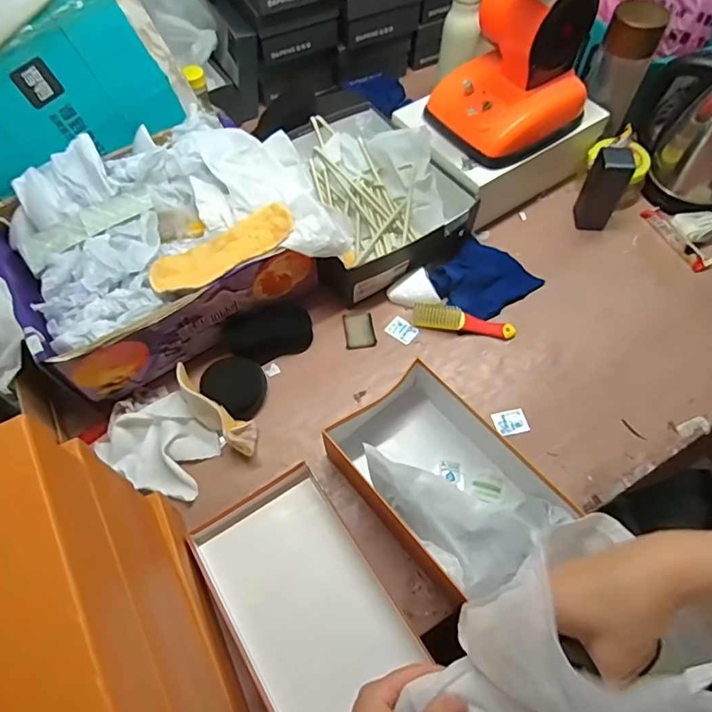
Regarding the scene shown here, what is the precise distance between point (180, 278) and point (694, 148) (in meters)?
0.842

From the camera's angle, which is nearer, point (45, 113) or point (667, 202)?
point (45, 113)

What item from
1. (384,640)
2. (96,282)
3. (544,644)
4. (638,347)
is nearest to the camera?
(544,644)

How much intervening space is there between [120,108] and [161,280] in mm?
299

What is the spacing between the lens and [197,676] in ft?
1.445

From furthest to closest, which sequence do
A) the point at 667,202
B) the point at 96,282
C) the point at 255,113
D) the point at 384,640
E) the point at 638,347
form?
the point at 255,113 > the point at 667,202 > the point at 638,347 > the point at 96,282 > the point at 384,640

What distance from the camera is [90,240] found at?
0.715m

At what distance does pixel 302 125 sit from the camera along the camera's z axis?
2.943ft

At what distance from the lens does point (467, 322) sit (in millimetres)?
788

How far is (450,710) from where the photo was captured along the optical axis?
0.359 meters

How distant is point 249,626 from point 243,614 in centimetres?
1.5

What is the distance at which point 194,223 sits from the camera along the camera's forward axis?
74.1 centimetres

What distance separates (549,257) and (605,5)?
0.487 metres

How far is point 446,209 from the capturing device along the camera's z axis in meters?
0.876

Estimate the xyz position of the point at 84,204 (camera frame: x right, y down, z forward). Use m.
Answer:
(-0.394, -0.218, 0.738)

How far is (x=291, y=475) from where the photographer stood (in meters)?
0.655

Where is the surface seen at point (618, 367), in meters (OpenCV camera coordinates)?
(0.396, 0.018, 0.771)

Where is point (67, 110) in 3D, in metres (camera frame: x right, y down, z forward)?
(-0.412, -0.349, 0.731)

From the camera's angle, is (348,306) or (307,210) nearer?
(307,210)

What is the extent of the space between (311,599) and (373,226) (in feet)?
1.912

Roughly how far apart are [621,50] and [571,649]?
88.2 centimetres

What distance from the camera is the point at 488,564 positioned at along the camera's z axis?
1.831 ft

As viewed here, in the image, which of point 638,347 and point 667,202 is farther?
point 667,202
